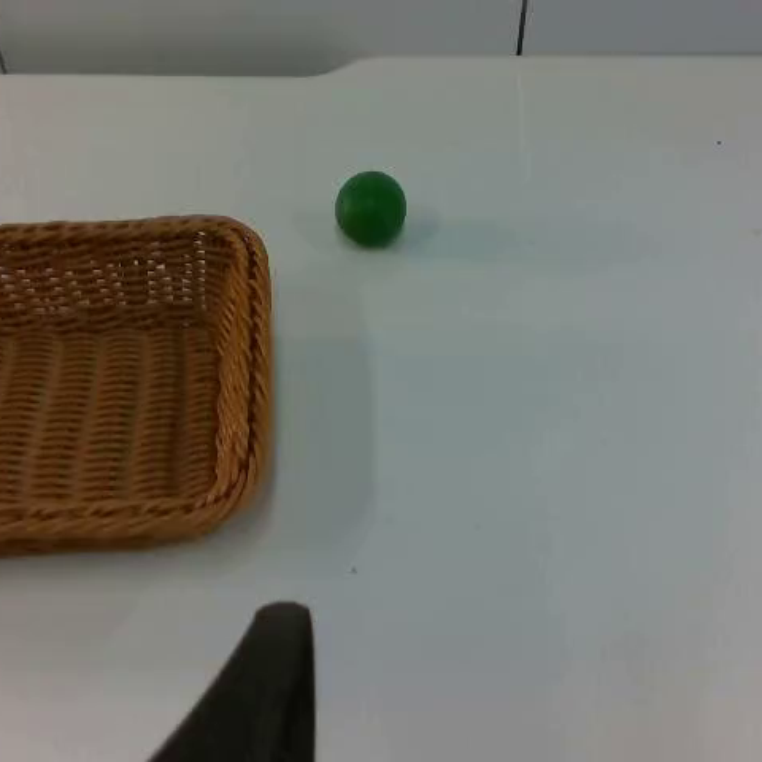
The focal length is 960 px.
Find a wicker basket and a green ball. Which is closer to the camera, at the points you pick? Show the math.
Wicker basket: at (59, 380), depth ≈ 51.0 cm
Green ball: at (369, 202), depth ≈ 56.5 cm
Depths: 51.0 < 56.5
Closer: wicker basket
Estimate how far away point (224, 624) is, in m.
0.43
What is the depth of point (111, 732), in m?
0.40
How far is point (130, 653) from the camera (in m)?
0.42
